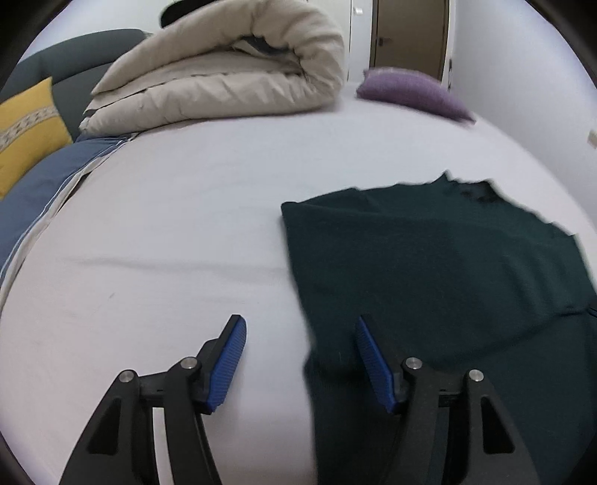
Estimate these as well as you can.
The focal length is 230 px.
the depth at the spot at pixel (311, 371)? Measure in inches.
Roughly 4.8 inches
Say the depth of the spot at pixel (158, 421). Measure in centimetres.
Roughly 9.6 centimetres
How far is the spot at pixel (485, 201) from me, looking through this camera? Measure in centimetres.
Roughly 23.4 centimetres
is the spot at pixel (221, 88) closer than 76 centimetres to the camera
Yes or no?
Yes
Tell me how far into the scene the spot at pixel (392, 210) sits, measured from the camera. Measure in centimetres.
Roughly 20.7 centimetres
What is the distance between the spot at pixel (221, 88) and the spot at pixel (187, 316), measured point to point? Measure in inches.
Roughly 20.2 inches
